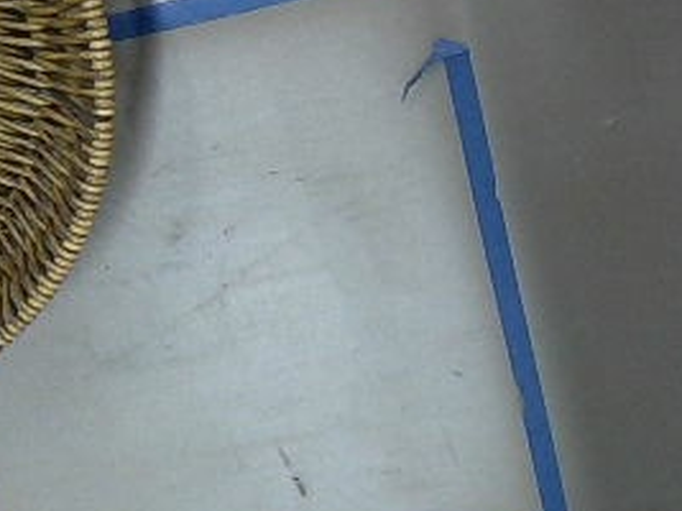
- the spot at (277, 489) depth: 49.7 centimeters
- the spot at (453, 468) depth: 48.7 centimeters
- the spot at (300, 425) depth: 48.8 centimeters
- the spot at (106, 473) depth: 50.2 centimeters
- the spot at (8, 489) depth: 50.8 centimeters
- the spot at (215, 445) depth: 49.4 centimeters
